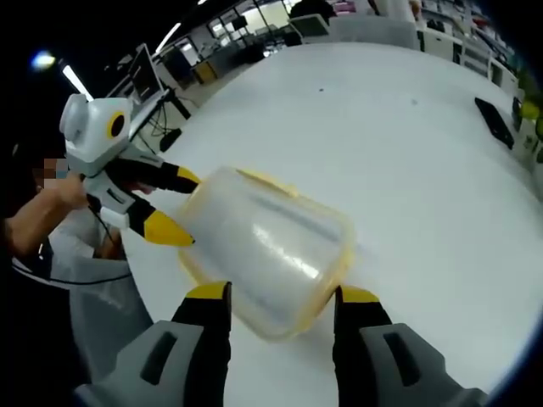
Tell me how far into the scene point (372, 108) sits, measured from the camera. Answer in a sentence. The camera's distance to point (372, 108) comes out to 260 mm.
Find the depth of point (213, 86). Answer in a sentence. The camera's distance to point (213, 86) comes out to 3298 mm.
What's farther from the viewpoint: point (265, 52) or point (351, 236)? Answer in a sentence. Comparing point (265, 52) with point (351, 236), the object at greater depth is point (265, 52).
